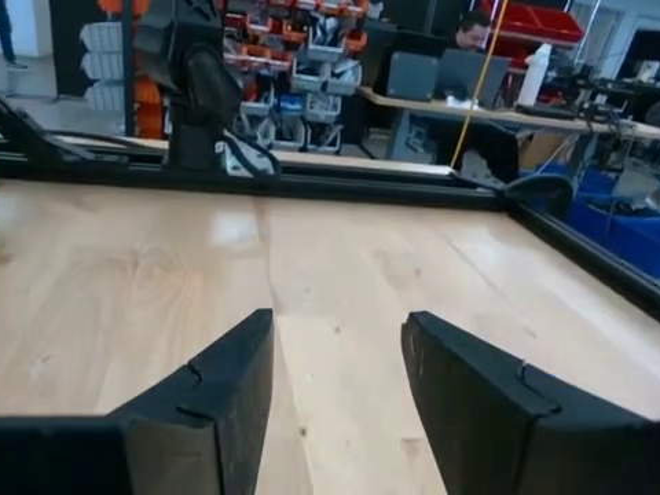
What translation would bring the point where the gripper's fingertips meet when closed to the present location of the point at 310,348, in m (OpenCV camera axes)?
(-0.013, 0.039, 0.147)

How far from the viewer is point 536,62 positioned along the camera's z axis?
2390mm

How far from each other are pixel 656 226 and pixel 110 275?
10.376 ft

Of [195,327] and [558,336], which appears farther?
[558,336]

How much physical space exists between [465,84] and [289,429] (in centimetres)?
214.9

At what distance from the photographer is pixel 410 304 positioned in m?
0.321

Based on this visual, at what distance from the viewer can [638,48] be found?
3969 millimetres

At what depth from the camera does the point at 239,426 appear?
0.227 ft

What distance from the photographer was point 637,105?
3340mm

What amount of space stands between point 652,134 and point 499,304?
8.902 feet

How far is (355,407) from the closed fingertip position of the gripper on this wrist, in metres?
0.129

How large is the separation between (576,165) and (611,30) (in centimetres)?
215.3

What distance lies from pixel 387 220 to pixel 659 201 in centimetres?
338.2

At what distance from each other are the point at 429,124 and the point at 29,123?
2134 mm

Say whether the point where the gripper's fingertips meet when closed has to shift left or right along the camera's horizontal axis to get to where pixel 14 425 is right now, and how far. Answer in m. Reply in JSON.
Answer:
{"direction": "left", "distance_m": 0.026}

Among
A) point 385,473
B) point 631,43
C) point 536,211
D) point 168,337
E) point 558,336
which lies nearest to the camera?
point 385,473

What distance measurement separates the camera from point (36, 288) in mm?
258

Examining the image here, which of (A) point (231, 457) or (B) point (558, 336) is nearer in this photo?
(A) point (231, 457)

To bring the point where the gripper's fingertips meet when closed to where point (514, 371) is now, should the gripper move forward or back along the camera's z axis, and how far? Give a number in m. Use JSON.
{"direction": "back", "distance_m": 0.035}

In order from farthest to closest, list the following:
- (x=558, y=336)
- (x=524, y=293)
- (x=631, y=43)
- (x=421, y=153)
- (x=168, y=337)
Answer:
1. (x=631, y=43)
2. (x=421, y=153)
3. (x=524, y=293)
4. (x=558, y=336)
5. (x=168, y=337)

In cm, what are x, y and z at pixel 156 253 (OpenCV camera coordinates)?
(-12.9, 0.5, 32.0)

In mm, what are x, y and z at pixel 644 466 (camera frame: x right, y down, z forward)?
(29, 21, 44)

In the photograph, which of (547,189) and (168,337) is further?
(547,189)

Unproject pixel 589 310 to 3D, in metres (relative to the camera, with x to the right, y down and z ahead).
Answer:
(0.200, 0.049, 0.362)

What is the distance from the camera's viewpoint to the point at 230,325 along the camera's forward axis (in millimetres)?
263

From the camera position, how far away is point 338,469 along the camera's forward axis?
18.9 cm

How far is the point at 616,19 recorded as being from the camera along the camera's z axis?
4.052m
